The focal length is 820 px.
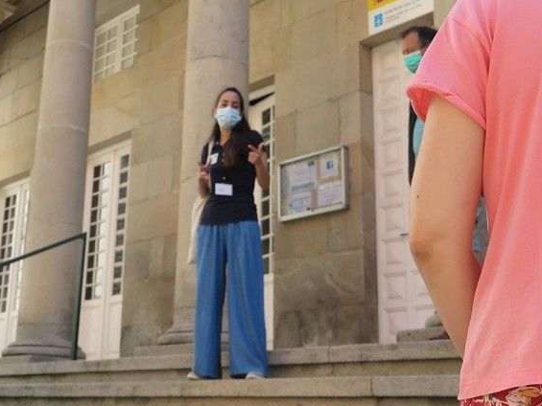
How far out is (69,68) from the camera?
10.2 metres

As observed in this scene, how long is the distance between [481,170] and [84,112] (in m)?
9.60

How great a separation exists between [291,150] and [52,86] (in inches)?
124

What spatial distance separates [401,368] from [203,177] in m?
1.95

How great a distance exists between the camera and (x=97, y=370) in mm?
7115

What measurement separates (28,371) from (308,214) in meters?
3.53

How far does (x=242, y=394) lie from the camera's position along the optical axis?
512 centimetres

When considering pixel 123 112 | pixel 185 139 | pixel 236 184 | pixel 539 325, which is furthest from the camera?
pixel 123 112

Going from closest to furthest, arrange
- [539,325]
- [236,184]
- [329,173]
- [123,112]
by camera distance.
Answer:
[539,325], [236,184], [329,173], [123,112]

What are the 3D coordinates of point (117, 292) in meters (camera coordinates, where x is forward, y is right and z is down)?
(12.04, -2.28, 1.33)

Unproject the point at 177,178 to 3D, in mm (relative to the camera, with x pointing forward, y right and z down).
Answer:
(11277, -1292, -338)

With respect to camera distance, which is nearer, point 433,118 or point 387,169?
point 433,118

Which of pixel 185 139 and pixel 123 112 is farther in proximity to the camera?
pixel 123 112

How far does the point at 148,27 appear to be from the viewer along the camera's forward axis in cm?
1240

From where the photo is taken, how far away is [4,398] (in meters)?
7.21

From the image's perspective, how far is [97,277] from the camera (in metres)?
12.5

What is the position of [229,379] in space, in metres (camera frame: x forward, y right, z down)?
(5.39, -0.27, 1.17)

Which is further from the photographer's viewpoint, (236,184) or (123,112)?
(123,112)

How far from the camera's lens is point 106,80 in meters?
13.0

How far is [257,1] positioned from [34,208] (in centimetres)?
396

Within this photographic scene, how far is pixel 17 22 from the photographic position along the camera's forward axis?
50.0ft

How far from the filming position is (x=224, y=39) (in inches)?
316

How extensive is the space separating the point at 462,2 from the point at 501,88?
0.60 ft
